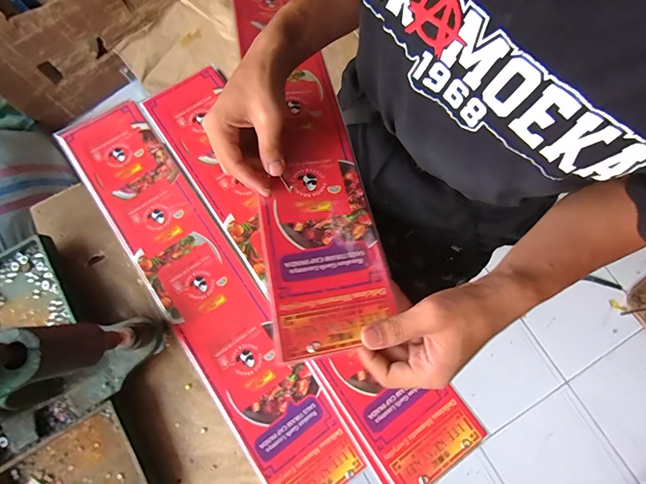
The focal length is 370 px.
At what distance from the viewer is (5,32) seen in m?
1.08

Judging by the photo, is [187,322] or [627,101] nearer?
[627,101]

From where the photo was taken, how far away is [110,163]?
0.52 metres

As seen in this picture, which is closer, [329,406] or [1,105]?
[329,406]

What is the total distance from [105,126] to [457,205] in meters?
0.50

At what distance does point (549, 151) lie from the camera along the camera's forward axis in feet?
0.78

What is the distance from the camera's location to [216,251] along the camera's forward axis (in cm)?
49.0

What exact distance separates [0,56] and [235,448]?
133.7 cm

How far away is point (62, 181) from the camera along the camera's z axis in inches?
45.37

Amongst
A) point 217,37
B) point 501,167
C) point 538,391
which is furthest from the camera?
point 217,37

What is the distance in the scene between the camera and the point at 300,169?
39.1cm

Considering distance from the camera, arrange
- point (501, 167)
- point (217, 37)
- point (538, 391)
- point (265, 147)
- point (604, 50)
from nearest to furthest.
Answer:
point (604, 50) → point (501, 167) → point (265, 147) → point (538, 391) → point (217, 37)

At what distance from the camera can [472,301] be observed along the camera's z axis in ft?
0.96

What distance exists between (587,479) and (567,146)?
1.32 metres

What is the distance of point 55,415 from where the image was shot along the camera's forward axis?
1.464ft

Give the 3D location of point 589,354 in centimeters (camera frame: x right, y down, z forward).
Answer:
(83.3, 34.9, 116.2)

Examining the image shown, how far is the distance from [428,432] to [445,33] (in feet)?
1.24

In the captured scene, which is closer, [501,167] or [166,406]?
[501,167]

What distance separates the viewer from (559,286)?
12.48 inches

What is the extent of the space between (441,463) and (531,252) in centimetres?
23.7

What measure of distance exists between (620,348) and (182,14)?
184.1 cm

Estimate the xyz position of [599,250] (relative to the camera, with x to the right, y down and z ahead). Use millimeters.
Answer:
(252, 7, 332)

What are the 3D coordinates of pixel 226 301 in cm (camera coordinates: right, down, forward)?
(-12.2, 7.4, 47.7)
